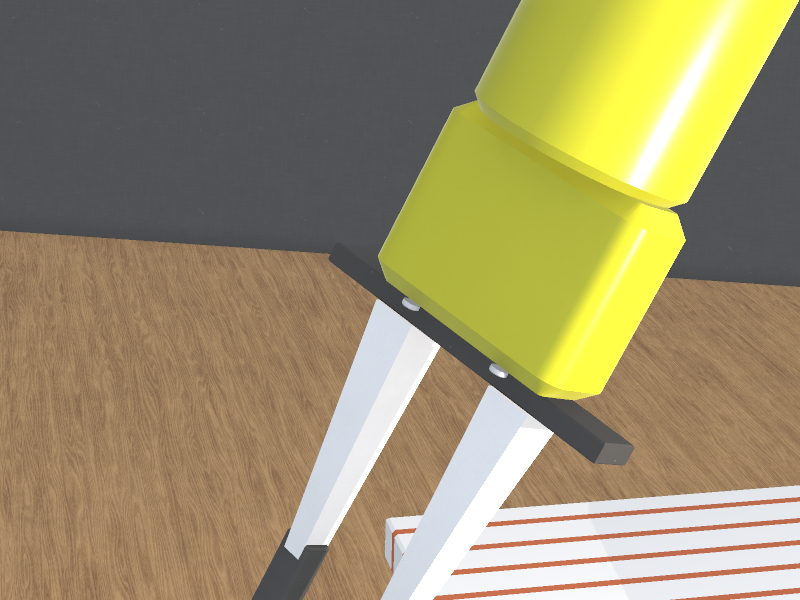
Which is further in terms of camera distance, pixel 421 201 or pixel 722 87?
pixel 421 201

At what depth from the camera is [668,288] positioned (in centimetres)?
418.1

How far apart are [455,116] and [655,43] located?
0.066m

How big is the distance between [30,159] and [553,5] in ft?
13.441

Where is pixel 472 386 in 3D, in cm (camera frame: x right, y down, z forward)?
(14.8, 17.6, 357.1)

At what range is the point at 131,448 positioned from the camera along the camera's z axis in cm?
324.4

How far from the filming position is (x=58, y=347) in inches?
146.23

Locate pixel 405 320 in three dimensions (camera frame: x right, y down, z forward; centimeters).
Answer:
(0.1, 0.5, 46.7)

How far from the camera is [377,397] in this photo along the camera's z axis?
1.544ft

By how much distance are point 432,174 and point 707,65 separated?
81 mm

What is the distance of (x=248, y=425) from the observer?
11.013ft

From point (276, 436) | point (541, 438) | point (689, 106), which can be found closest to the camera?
point (689, 106)

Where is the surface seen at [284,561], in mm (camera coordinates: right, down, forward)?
(-32, 73, 488)

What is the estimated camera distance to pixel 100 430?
3316 mm

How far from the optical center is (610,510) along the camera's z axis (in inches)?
44.78

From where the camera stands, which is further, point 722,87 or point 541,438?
point 541,438

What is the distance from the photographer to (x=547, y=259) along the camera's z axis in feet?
1.422

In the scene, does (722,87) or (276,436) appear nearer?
(722,87)

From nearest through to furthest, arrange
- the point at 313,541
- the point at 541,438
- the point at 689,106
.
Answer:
the point at 689,106 → the point at 541,438 → the point at 313,541

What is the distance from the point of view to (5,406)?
3412mm

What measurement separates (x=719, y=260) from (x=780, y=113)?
0.384 m

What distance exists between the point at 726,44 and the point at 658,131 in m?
0.026

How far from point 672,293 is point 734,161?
0.344 m
